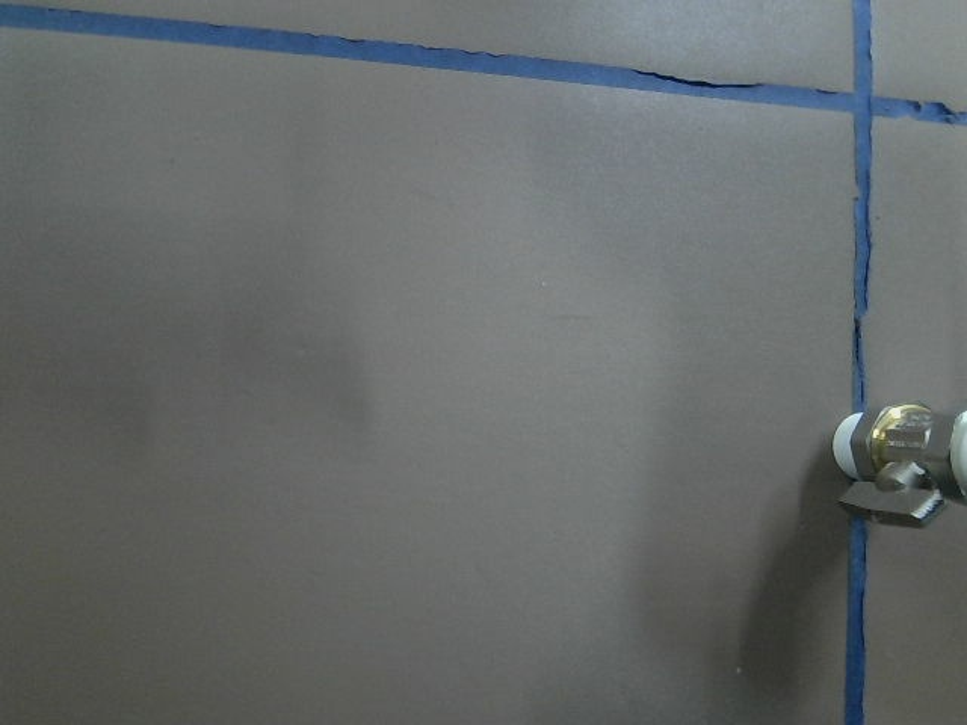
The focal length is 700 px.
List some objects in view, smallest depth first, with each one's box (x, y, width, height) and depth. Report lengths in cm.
metal ball valve: [833, 403, 134, 123], 27.8 cm
blue tape: [0, 3, 854, 109], 32.4 cm
blue tape: [845, 0, 28, 725], 34.6 cm
blue tape: [872, 97, 95, 28], 34.8 cm

